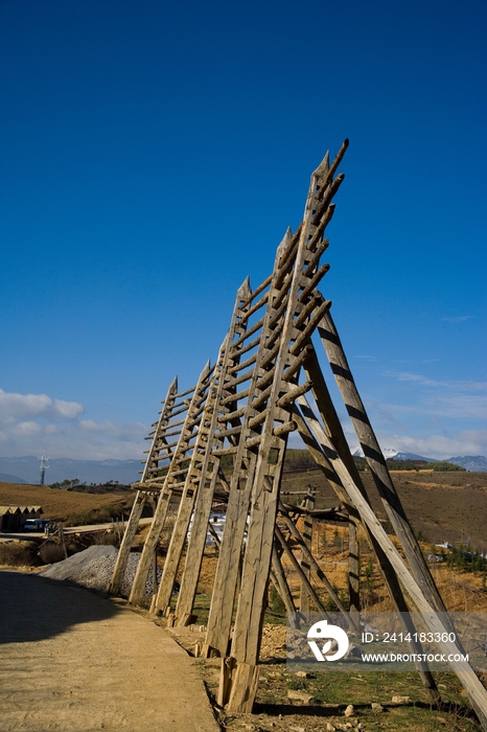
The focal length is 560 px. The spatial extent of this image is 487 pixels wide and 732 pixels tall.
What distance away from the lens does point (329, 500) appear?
4278cm

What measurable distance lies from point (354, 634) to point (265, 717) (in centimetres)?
530

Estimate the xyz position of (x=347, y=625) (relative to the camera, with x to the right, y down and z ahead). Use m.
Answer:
(1.84, 4.60, 9.95)

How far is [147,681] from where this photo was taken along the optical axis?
5.05 m

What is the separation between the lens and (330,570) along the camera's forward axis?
19.8 m

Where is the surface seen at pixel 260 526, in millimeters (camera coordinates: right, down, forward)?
(160, 1490, 5219)

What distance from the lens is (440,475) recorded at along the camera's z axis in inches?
2494

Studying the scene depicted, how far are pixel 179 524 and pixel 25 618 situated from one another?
2.56 metres

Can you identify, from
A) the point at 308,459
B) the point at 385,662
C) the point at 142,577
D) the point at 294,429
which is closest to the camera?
the point at 294,429

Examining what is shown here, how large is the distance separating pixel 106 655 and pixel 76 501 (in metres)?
43.4

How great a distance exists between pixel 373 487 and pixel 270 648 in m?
39.9

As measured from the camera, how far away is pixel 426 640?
5027 millimetres

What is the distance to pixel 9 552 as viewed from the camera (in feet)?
65.2

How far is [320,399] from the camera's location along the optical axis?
5.62 metres

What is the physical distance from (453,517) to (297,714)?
38.3 metres

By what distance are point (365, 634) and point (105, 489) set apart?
180ft

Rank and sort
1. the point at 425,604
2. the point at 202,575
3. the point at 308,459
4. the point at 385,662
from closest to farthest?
1. the point at 425,604
2. the point at 385,662
3. the point at 202,575
4. the point at 308,459

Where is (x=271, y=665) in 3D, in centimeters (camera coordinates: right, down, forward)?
(33, 354, 664)

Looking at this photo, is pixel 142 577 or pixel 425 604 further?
pixel 142 577

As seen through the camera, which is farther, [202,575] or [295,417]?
[202,575]

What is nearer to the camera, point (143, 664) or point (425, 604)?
point (425, 604)

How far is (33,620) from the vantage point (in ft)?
26.0

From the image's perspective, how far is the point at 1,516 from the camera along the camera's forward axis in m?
32.3
